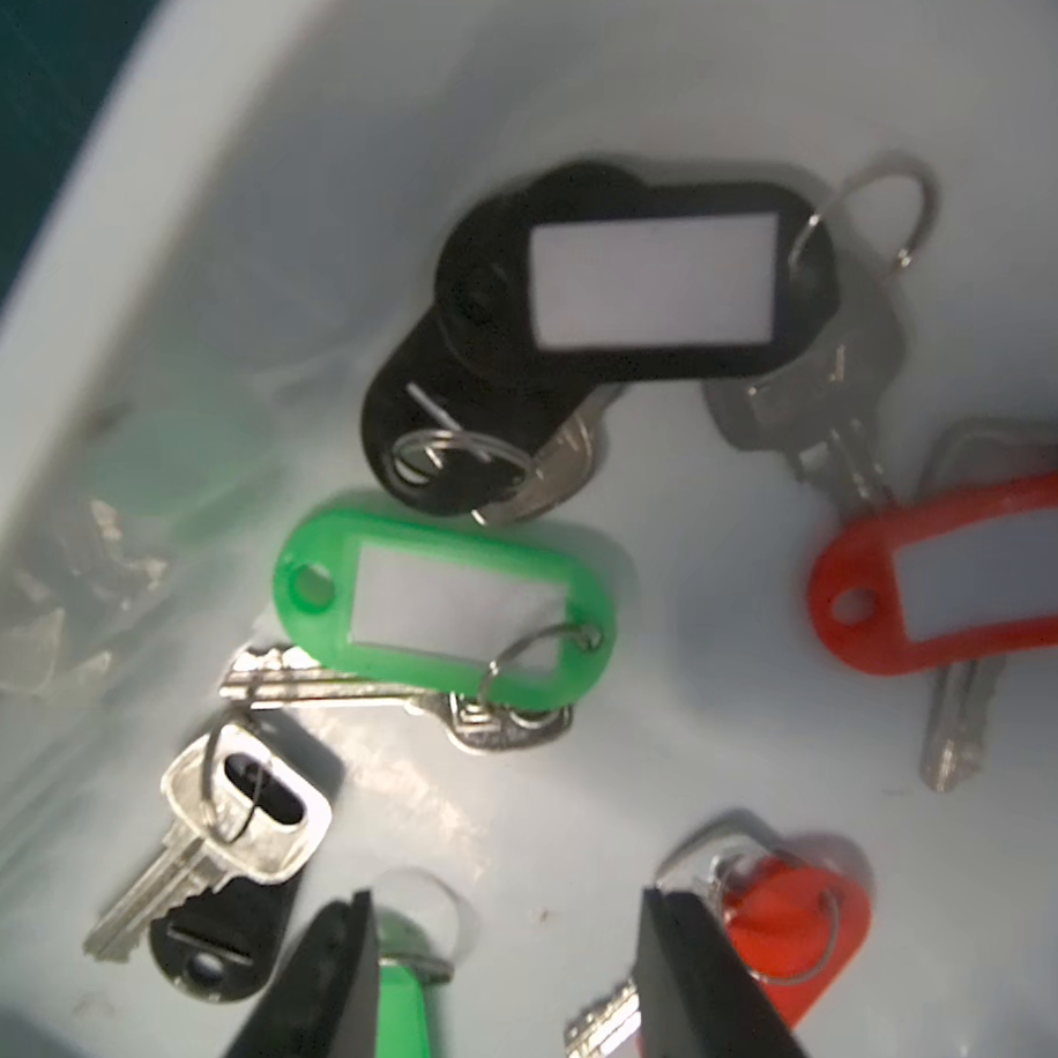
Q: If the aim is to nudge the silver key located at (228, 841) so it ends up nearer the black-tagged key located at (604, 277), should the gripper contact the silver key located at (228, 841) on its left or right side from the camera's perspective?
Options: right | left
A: left
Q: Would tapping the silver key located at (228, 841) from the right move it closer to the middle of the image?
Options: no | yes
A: no
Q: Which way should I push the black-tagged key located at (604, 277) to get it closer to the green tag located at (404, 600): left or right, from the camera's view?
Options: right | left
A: left
